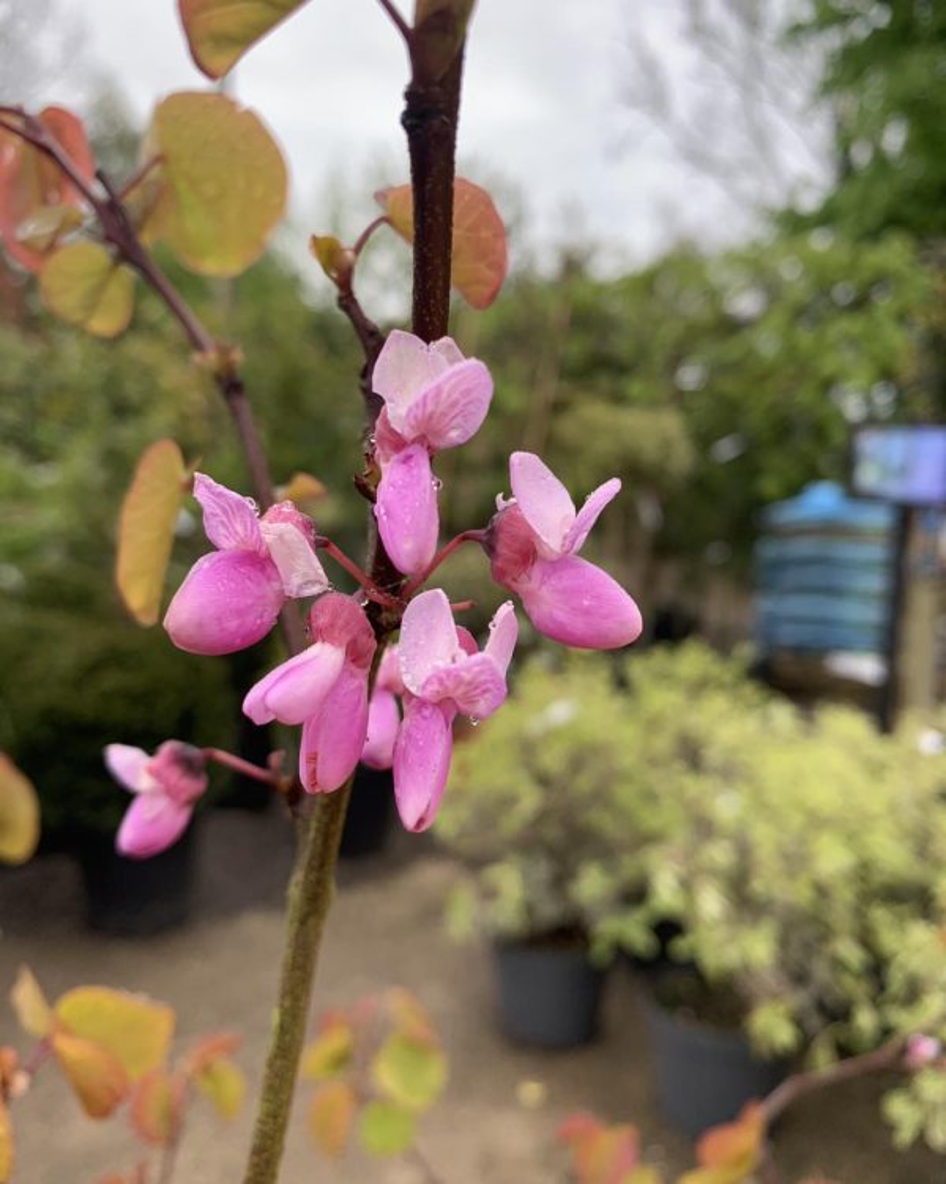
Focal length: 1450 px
> Among the pink flower at column 420, row 431 and the pink flower cluster, which one is larger lengthwise?
In real life, the pink flower cluster.
